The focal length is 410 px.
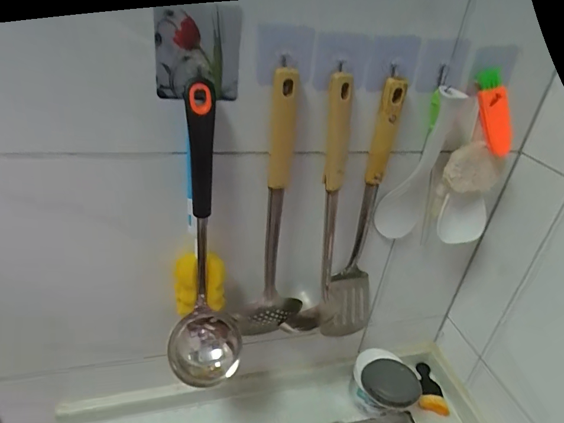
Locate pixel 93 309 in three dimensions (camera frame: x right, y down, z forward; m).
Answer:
(-0.235, 0.122, 0.511)

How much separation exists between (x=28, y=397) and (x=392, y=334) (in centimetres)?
54.0

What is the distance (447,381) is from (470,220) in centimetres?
32.7

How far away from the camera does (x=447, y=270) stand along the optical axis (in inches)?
24.94

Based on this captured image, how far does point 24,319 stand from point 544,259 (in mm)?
648

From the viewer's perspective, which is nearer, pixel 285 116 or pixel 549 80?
pixel 285 116

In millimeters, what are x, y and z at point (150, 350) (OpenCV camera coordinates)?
(-178, 189, 557)

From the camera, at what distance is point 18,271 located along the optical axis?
1.514 feet

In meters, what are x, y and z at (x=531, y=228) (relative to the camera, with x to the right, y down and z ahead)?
(0.322, 0.023, 0.531)

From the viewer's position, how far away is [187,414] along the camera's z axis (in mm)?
611

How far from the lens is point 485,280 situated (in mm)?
611

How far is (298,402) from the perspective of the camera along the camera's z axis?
646 millimetres

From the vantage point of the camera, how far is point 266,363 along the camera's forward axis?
639mm

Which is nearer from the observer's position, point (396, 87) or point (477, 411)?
point (396, 87)

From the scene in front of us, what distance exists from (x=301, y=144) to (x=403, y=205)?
168mm

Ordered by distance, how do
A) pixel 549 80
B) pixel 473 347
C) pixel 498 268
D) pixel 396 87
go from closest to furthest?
pixel 396 87 → pixel 549 80 → pixel 498 268 → pixel 473 347

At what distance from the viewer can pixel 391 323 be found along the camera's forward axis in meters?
0.674

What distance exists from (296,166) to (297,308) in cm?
18.4

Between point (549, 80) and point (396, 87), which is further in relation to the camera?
point (549, 80)

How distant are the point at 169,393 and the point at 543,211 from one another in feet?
1.856

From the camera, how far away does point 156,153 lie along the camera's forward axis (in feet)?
1.339

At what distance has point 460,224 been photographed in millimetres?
519

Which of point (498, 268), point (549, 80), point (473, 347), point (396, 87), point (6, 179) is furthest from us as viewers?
point (473, 347)
